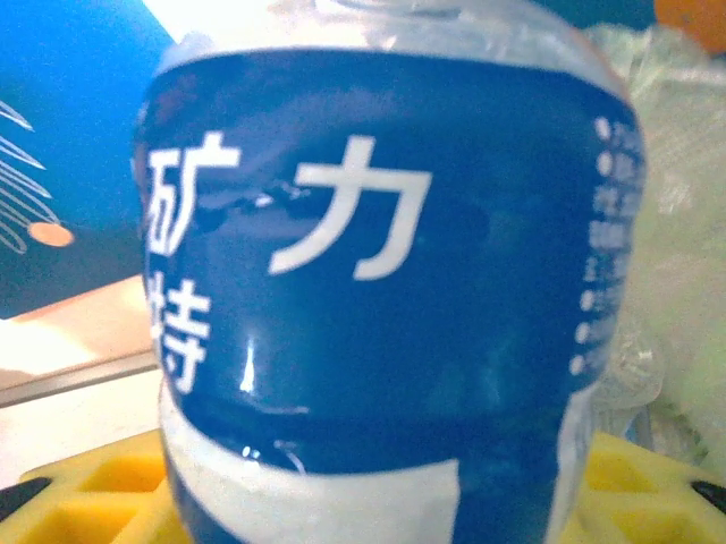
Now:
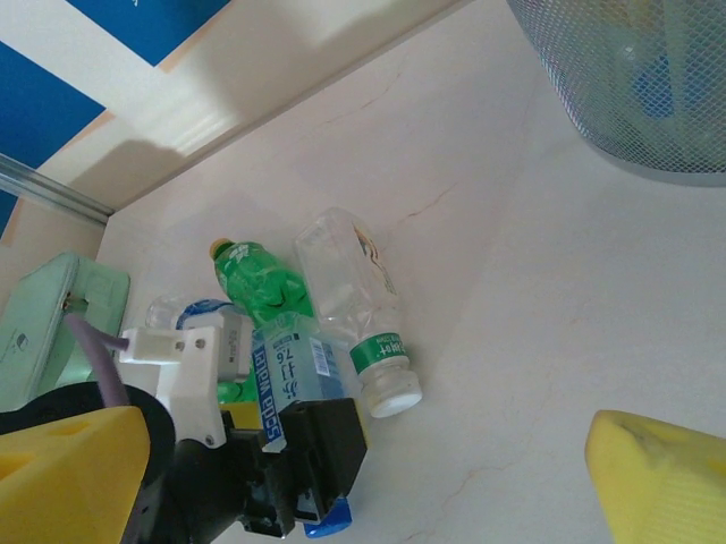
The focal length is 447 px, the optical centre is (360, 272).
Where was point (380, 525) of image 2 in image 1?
out of view
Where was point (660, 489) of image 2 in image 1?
on the gripper
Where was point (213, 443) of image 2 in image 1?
out of view
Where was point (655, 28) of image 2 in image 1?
out of view
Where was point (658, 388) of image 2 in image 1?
out of view
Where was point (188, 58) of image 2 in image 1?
[48, 317]
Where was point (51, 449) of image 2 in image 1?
on the gripper
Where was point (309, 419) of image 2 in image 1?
out of view
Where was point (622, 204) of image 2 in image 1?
out of view
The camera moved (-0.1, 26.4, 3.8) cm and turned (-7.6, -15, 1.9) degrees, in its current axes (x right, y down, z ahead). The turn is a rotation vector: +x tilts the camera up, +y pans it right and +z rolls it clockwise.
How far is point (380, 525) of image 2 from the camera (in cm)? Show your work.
In image 1: out of view, so can't triangulate
Depth by eye: about 30.3 cm
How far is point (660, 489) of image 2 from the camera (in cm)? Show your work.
In image 1: it moves with the camera, so can't triangulate
Depth by eye: about 7.2 cm
